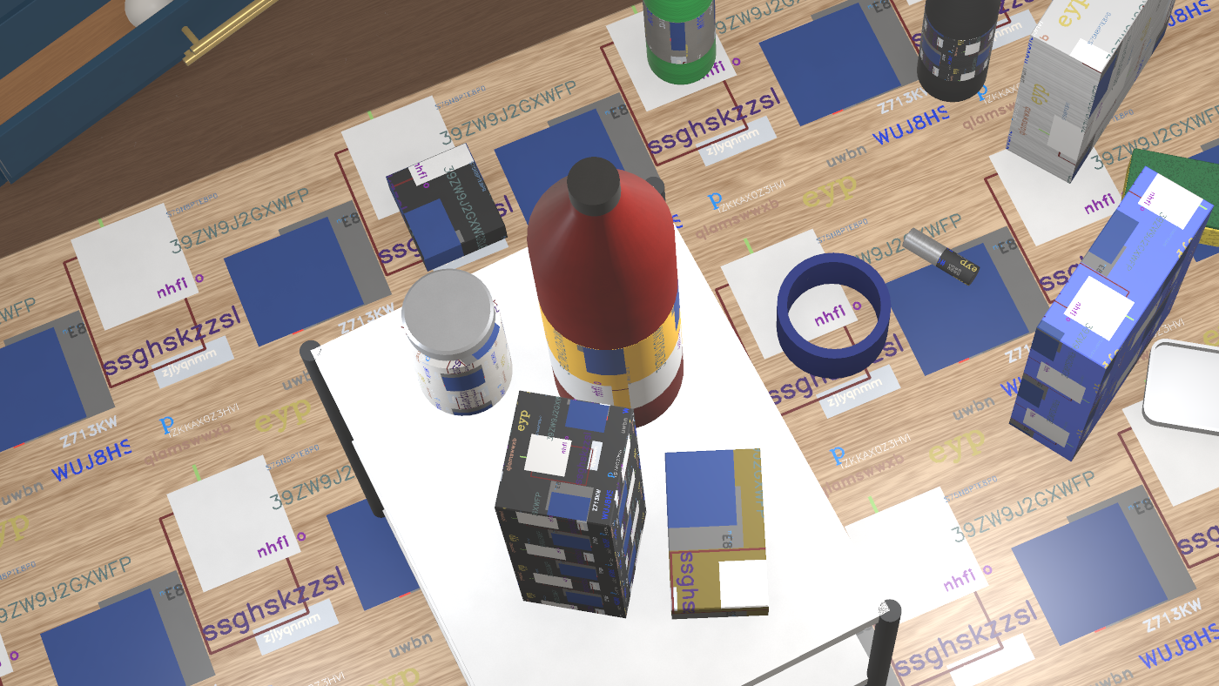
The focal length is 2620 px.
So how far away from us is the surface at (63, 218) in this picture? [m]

3.10 m.

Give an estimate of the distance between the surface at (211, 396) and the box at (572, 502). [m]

0.73 m.

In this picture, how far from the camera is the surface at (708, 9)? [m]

2.15 m.

